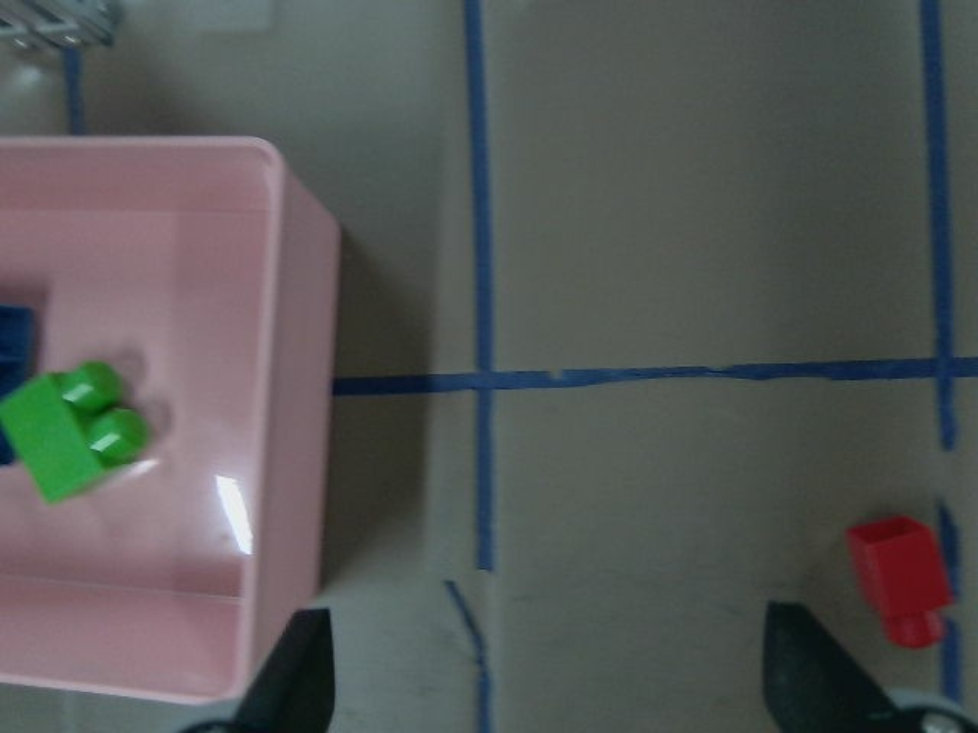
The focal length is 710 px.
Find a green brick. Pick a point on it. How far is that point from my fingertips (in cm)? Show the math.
Where the fingertips would meet: pixel (544, 622), depth ≈ 16.0 cm
Green brick: pixel (66, 428), depth ≈ 38.2 cm
Ahead = object depth − fingertip depth = 38.2 − 16.0 = 22.2 cm
Right of the fingertips ≈ -24.1 cm
Down from the fingertips ≈ -2.4 cm
Straight-line distance = √(ahead² + right² + down²) = √(22.2² + (-24.1)² + (-2.4)²) = 32.9 cm
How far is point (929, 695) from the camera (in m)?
0.364
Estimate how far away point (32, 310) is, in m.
0.420
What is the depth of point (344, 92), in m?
0.403
